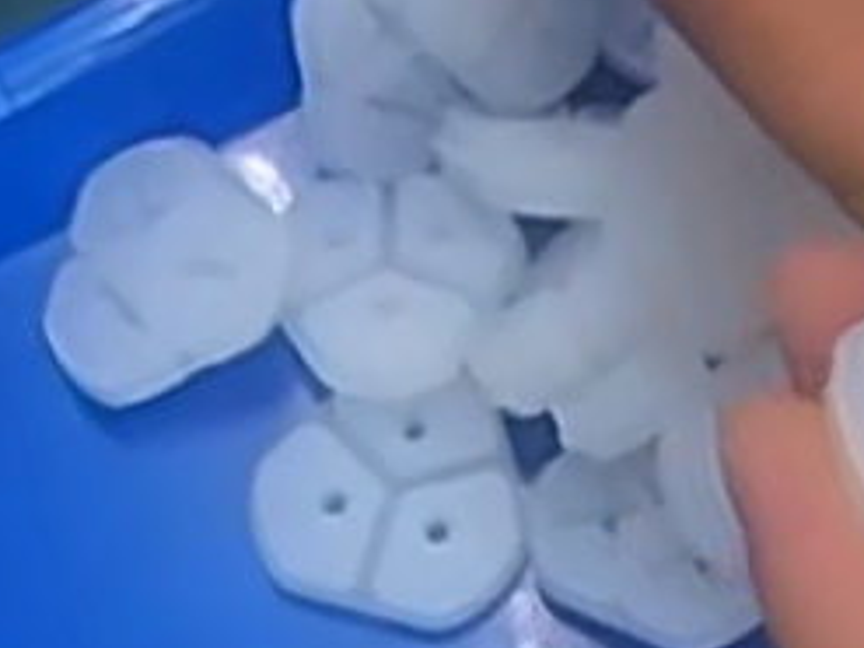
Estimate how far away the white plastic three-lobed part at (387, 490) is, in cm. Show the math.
Endpoints: (249, 508), (520, 508)
Actual size ~ 3.8 cm
Apparent size = 520 - 249 = 271 px
Focal length ~ 2280 px
Distance from the camera = focal length * actual size / apparent size = 2280 * 3.8 / 271 = 32.0 cm
